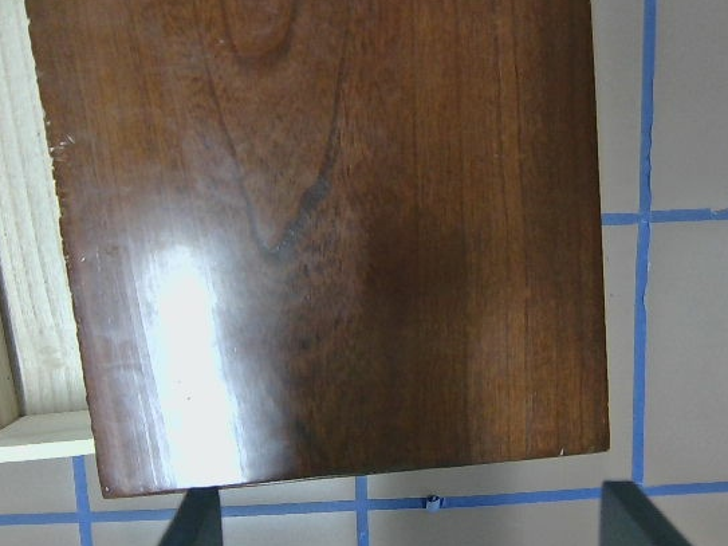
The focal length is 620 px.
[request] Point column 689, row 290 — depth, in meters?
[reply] 0.526 m
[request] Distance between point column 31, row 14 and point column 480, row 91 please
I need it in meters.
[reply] 0.211 m
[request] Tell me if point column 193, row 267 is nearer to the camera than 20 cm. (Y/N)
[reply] N
